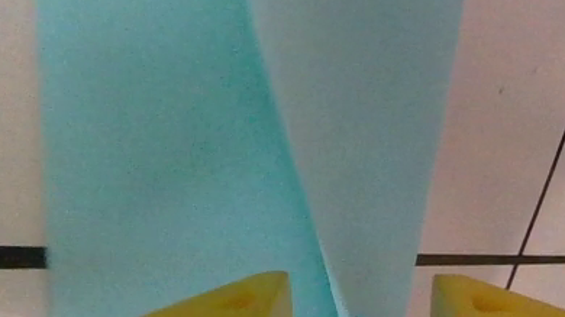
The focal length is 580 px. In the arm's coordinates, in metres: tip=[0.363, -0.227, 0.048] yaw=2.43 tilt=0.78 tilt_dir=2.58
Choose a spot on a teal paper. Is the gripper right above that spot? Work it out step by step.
Teal paper: at (177, 193)
Spot straight below the gripper: (231, 210)
Gap right in the image ≈ -0.011 m
Gap up in the image ≈ 0.009 m
Image right, in the arm's axes = (cos(yaw), sin(yaw)) = (cos(2.43), sin(2.43)) = (-0.757, 0.653)
Image up, in the arm's axes = (-sin(yaw), cos(yaw)) = (-0.653, -0.757)
Move = gap right · image right + gap up · image up = -0.011 · (-0.757, 0.653) + 0.009 · (-0.653, -0.757) = (0.002, -0.014) m
New position = tip + move = (0.363, -0.227) + (0.002, -0.014) = (0.365, -0.241) m
Distance to move = √(0.002² + (-0.014)²) = 0.014 m
Lined up (within 0.02 m)? 0.014 < 0.02, so yes
